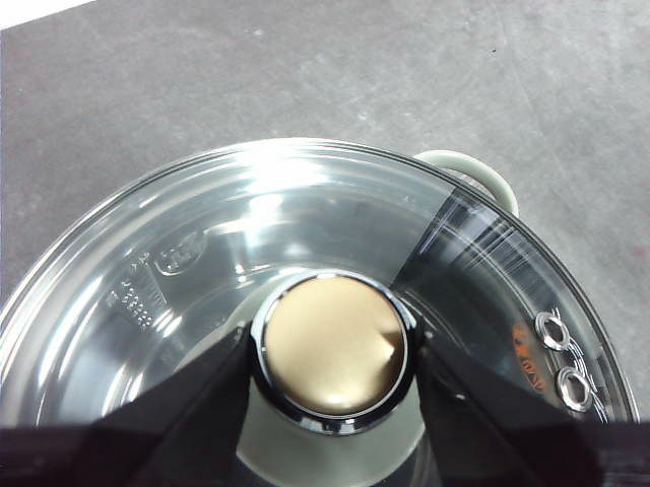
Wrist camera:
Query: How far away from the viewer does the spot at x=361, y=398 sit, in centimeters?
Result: approximately 11.5 centimeters
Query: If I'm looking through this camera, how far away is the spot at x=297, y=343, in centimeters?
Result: approximately 11.9 centimeters
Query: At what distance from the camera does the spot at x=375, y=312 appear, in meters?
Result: approximately 0.125 meters
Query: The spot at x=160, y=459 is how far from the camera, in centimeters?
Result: approximately 7.9 centimeters
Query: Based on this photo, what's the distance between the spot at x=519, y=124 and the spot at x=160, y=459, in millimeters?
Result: approximately 461 millimeters
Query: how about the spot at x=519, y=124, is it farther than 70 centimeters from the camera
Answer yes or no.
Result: no
